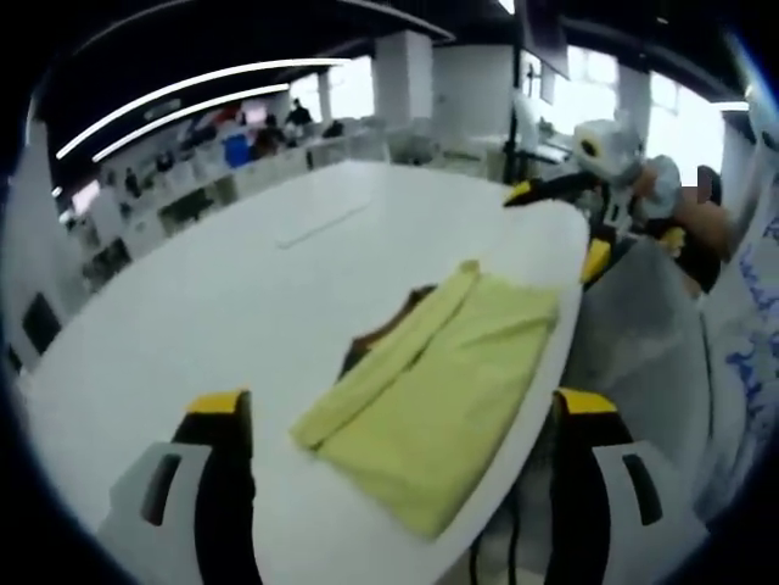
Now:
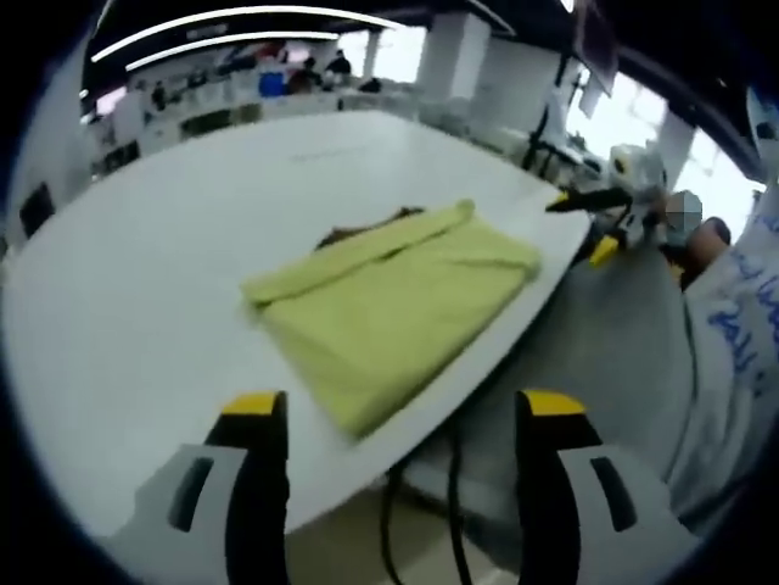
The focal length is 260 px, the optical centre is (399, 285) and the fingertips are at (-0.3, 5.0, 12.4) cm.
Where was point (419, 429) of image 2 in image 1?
[484, 512]
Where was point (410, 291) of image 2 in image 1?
[447, 391]
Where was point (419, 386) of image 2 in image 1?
[477, 478]
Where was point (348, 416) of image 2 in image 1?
[426, 524]
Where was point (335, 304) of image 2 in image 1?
[382, 428]
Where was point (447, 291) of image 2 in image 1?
[481, 378]
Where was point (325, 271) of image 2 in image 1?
[361, 396]
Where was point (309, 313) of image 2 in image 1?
[361, 444]
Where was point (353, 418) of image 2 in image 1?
[430, 525]
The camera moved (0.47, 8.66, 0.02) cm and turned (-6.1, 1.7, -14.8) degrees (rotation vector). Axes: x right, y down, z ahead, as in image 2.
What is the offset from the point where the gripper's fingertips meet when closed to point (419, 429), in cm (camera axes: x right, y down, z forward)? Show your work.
Same point in image 1: (484, 512)
Lens distortion: too large to triangulate
Estimated depth ≈ 17.8 cm
Right of the camera ≈ 1.6 cm
Down from the camera ≈ 11.1 cm
Offset = (right, down, depth) − fingertips = (1.6, 11.1, 17.8) − (-0.3, 5.0, 12.4) = (1.9, 6.1, 5.4) cm
Between the fingers? no
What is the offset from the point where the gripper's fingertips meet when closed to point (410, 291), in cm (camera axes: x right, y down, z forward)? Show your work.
Same point in image 1: (447, 391)
Lens distortion: too large to triangulate
Estimated depth ≈ 26.8 cm
Right of the camera = (x − centre x) × depth / focal length = (410 − 399) × 26.8 / 260 = 1.1 cm
Down from the camera = (y − centre y) × depth / focal length = (291 − 285) × 26.8 / 260 = 0.6 cm
Offset = (right, down, depth) − fingertips = (1.1, 0.6, 26.8) − (-0.3, 5.0, 12.4) = (1.4, -4.4, 14.4) cm
Between the fingers? no
